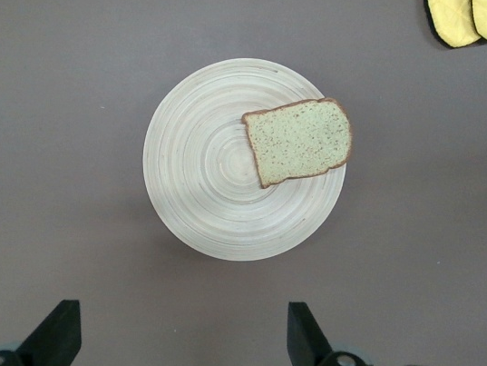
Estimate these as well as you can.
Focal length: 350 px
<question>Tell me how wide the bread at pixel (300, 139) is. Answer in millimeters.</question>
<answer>The real-world width of the bread at pixel (300, 139) is close to 137 mm.</answer>
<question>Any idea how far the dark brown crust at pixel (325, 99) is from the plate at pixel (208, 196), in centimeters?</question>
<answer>The segment joining the dark brown crust at pixel (325, 99) and the plate at pixel (208, 196) has a length of 22.0 cm.</answer>
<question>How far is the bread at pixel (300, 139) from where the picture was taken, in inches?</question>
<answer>The camera is separated from the bread at pixel (300, 139) by 19.6 in.</answer>
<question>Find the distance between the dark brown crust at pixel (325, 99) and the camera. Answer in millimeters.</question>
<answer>From the viewpoint of this photo, the dark brown crust at pixel (325, 99) is 477 mm away.</answer>
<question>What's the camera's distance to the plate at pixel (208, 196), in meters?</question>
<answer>The plate at pixel (208, 196) is at a depth of 0.546 m.</answer>
